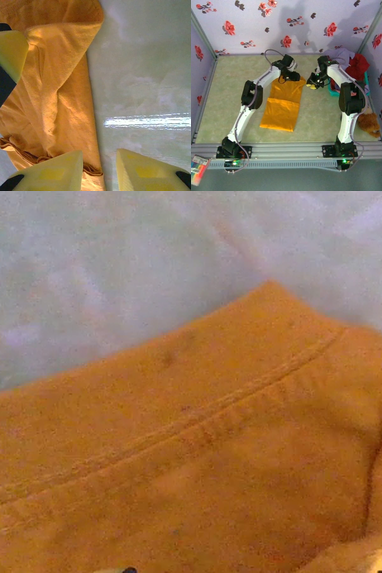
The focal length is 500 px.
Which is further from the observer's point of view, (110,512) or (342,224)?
(342,224)

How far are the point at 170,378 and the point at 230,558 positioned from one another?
0.043 metres

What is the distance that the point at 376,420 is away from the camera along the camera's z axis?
12.3cm

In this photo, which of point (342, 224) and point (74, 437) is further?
point (342, 224)

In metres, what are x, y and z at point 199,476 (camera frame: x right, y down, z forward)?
(0.002, 0.021, 0.111)

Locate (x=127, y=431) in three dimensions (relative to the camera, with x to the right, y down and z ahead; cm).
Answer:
(-1.3, 1.1, 10.7)

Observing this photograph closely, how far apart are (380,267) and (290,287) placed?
28mm

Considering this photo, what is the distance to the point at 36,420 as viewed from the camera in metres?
0.101

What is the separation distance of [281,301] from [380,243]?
3.5 centimetres

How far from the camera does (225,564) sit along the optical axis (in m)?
0.111

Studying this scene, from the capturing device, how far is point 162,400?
10.9cm

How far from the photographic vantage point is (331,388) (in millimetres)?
120

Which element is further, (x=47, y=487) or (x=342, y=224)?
(x=342, y=224)

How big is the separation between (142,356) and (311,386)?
42mm

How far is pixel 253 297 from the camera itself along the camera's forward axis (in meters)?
0.116

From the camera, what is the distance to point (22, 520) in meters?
0.100

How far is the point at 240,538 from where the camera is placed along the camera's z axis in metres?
0.113

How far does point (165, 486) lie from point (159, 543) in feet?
0.040

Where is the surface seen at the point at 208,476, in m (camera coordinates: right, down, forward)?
(0.004, 0.021, 0.112)

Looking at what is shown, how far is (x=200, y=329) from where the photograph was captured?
0.366 ft

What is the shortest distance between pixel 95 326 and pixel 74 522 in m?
0.040
